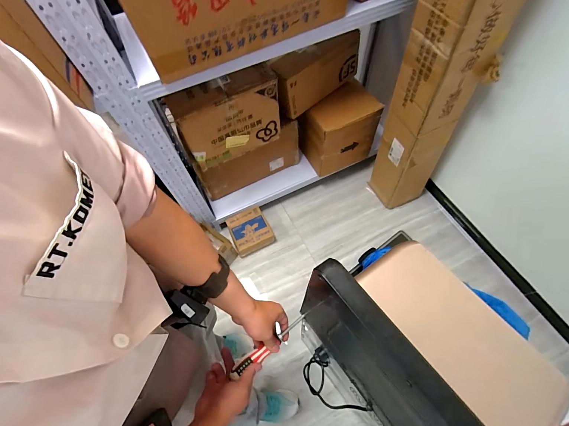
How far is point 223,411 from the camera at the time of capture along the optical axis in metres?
0.449

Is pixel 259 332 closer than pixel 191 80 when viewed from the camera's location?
Yes

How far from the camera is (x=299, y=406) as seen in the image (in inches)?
44.42

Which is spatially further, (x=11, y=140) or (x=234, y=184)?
(x=234, y=184)

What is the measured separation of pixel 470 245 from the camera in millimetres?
1549

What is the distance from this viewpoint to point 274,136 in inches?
49.06

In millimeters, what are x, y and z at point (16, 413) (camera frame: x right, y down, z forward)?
(-165, 124, 170)

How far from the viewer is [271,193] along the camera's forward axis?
1.530 m

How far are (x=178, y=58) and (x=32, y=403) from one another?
0.749 meters

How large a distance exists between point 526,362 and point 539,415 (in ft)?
0.164

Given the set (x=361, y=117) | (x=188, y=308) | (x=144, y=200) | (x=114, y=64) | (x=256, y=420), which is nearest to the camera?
(x=144, y=200)

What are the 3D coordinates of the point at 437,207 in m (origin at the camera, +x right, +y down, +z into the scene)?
(0.912, -0.030, 1.644)

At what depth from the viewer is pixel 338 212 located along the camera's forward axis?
159.5cm

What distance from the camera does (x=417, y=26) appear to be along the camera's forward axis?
84.6 cm

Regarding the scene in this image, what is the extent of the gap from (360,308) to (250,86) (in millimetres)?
894

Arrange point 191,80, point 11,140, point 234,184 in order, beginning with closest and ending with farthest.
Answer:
1. point 11,140
2. point 191,80
3. point 234,184

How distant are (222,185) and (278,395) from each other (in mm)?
1001

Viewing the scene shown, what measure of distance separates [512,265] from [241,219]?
4.584 ft

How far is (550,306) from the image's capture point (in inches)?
50.91

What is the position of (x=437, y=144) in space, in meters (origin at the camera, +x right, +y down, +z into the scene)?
(0.659, -0.297, 1.191)

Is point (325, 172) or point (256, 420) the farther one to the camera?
point (325, 172)

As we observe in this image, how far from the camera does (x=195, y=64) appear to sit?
73.9 cm

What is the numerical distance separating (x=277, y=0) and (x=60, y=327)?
831 mm
